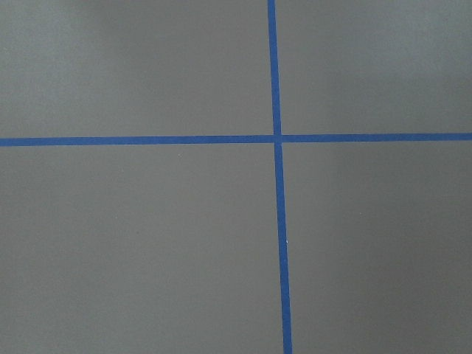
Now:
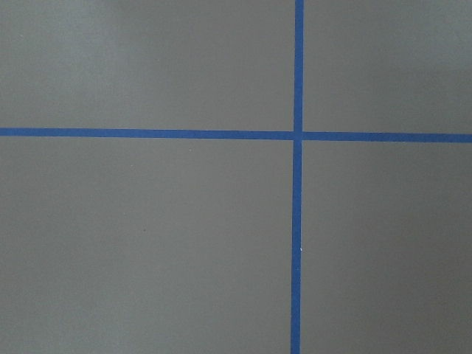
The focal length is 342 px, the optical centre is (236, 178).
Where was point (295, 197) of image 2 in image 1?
[278, 194]
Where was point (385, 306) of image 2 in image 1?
[364, 288]
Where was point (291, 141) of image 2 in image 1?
[272, 144]
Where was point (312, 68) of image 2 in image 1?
[286, 79]
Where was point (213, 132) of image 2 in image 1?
[200, 137]
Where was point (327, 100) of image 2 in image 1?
[301, 107]
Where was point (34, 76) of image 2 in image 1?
[19, 88]
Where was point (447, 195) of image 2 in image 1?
[408, 186]
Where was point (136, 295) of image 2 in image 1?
[132, 297]
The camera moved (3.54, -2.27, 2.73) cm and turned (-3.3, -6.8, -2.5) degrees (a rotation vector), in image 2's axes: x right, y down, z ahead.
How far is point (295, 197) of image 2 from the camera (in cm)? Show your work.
Same point in image 1: (278, 194)
Lens distortion: small
Without the rotation = (278, 194) rotated by (3.3, 6.8, 2.5) degrees = (320, 177)
Parallax in x = 320 - 295 = 25 px
Pixels from centre = 320 - 236 = 84 px
Depth = (focal length * move right - pixels from centre * move ahead) / parallax = (342 * 3.54 - 84 * 2.73) / 25 = (1210.68 - 229.32) / 25 = 981.36 / 25 = 39.3 cm
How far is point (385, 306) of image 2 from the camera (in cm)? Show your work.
Same point in image 1: (364, 288)
Lens distortion: small
Without the rotation = (364, 288) rotated by (3.3, 6.8, 2.5) degrees = (405, 278)
Parallax in y = 278 - 306 = -28 px
Pixels from centre = 278 - 178 = 100 px
Depth = (focal length * move down - pixels from centre * move ahead) / parallax = (342 * (-2.27) - 100 * 2.73) / (-28) = (-776.34 - 273) / (-28) = -1049.34 / (-28) = 37.5 cm
